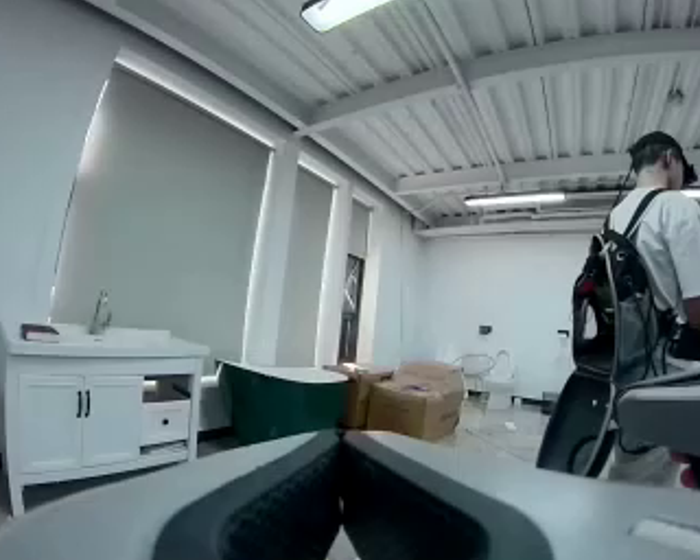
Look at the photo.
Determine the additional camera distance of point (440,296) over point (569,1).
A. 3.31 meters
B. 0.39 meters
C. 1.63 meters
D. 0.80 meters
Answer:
A.
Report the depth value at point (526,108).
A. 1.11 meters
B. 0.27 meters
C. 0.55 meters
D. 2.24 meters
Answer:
D.
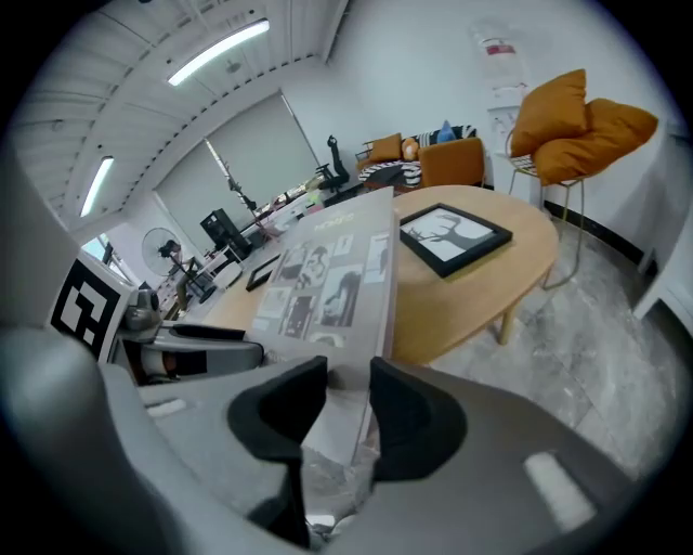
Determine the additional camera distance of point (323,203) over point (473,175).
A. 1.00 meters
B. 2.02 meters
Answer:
B.
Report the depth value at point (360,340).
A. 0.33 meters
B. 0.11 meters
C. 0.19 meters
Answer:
B.
